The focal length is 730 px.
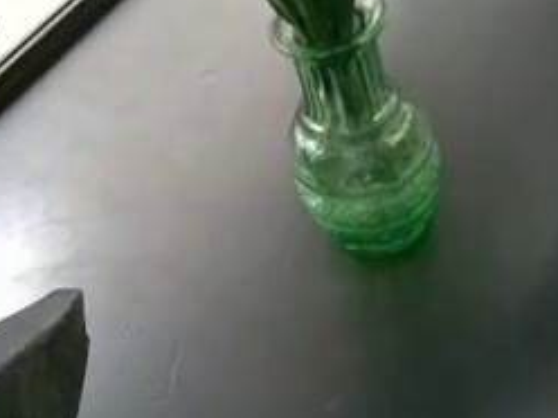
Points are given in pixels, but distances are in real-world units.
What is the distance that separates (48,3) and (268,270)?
7.515 feet

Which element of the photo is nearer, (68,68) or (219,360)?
(219,360)

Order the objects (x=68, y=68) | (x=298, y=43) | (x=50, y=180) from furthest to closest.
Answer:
1. (x=68, y=68)
2. (x=50, y=180)
3. (x=298, y=43)

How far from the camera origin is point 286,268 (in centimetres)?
38.9

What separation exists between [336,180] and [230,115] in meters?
0.18

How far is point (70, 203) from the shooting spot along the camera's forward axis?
47.1 cm

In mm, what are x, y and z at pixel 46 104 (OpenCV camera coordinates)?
(-178, -80, 551)

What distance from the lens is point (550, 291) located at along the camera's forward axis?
0.34 m

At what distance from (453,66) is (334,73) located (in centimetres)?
18.5

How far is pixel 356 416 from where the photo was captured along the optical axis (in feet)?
1.06

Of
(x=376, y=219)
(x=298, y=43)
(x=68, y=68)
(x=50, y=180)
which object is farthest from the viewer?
(x=68, y=68)

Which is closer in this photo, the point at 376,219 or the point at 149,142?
the point at 376,219

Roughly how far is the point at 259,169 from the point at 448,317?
0.15m

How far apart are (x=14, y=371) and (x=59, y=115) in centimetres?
48.3

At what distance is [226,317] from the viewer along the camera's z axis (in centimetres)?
37.8

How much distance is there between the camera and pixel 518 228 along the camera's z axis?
1.200ft

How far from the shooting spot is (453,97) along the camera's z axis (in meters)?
0.44

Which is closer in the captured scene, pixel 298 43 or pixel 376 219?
pixel 298 43

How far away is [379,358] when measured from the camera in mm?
340

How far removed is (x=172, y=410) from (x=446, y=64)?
0.882 feet

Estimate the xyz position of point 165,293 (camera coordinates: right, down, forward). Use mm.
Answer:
(-62, 46, 400)

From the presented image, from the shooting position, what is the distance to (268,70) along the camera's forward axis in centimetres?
50.5

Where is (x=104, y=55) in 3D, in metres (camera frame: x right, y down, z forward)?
(-0.139, -0.122, 0.573)
